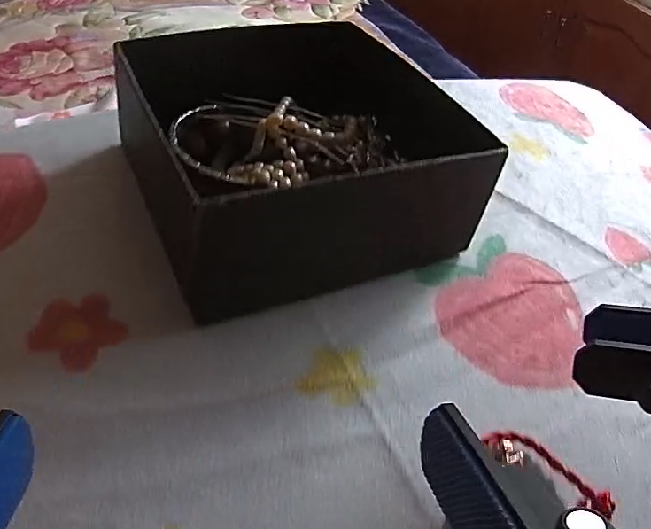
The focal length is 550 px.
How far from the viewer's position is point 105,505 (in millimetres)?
137

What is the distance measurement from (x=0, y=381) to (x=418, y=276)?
0.546 feet

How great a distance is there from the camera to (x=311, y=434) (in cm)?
16.8

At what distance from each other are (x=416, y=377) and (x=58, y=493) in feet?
0.412

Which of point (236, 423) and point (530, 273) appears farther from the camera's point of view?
point (530, 273)

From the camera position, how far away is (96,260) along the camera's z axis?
202 millimetres

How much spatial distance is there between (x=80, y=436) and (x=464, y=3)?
5.906 ft

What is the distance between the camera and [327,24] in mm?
265

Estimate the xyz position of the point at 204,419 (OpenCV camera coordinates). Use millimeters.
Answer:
(-37, 49, 165)

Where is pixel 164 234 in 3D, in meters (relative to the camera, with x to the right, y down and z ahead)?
(-0.061, -0.012, 0.200)

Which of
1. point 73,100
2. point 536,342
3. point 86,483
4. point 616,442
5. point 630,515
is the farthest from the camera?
point 73,100

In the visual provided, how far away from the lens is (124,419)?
158 millimetres

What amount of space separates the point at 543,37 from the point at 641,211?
1.315 m

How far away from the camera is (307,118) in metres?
0.250

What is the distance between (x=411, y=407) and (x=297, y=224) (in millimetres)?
73

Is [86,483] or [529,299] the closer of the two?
[86,483]

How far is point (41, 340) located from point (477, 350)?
0.531ft

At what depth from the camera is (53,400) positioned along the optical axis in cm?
15.7

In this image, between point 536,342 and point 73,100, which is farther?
point 73,100

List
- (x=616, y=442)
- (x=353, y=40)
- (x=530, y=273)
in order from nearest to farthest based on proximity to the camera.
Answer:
(x=616, y=442), (x=530, y=273), (x=353, y=40)

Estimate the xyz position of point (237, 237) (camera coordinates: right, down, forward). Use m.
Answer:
(-0.027, -0.008, 0.164)

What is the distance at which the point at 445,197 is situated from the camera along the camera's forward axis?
0.664 ft

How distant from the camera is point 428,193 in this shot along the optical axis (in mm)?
195
